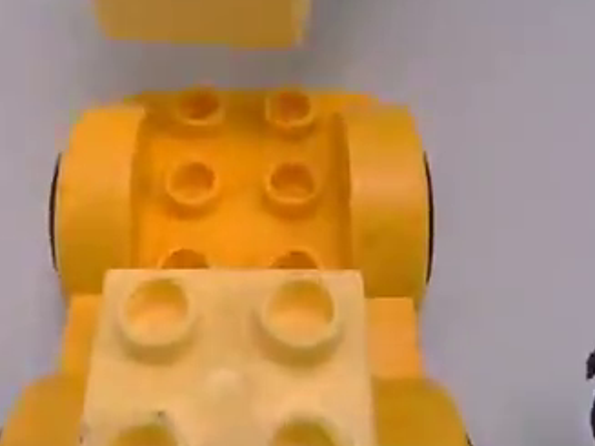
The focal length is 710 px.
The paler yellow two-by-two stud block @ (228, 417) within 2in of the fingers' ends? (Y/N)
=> Y
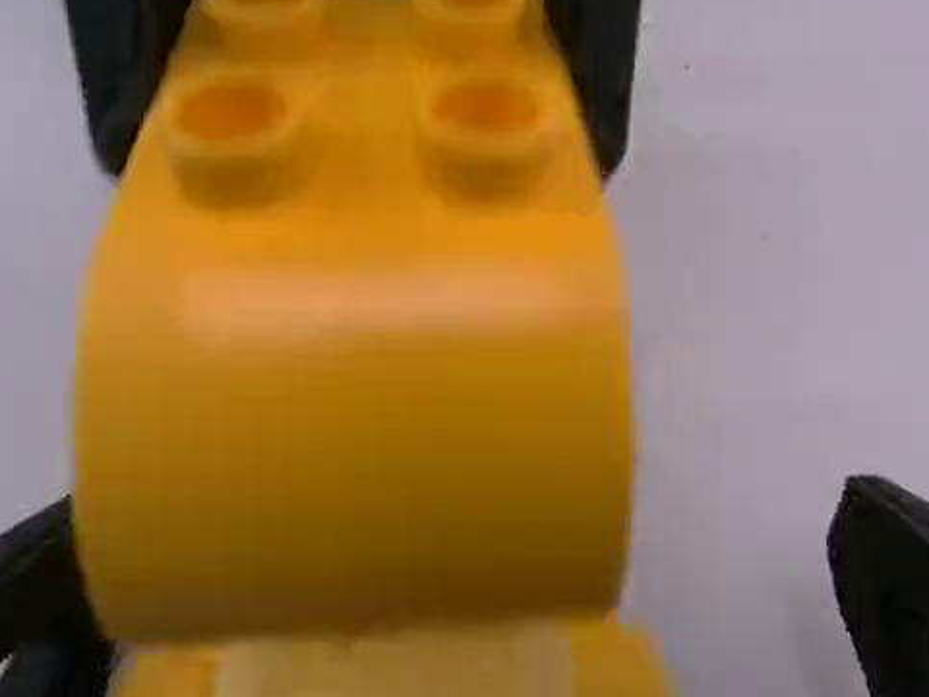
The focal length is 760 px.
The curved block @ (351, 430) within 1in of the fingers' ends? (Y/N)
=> N
